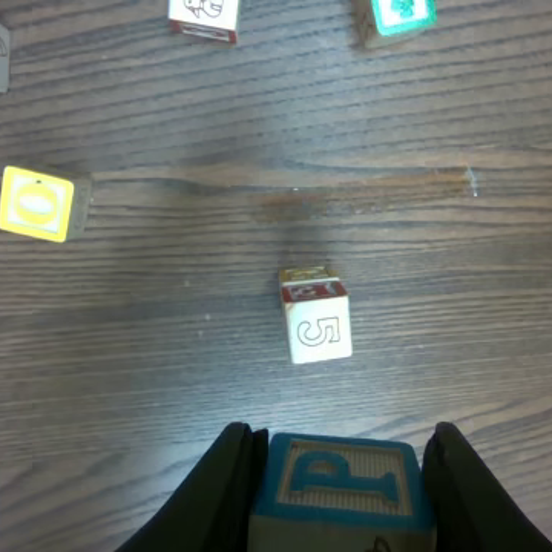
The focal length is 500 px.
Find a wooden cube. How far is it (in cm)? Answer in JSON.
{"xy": [45, 200], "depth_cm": 22.8}
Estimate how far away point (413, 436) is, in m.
0.323
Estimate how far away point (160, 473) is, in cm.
30.2
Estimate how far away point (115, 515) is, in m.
0.305
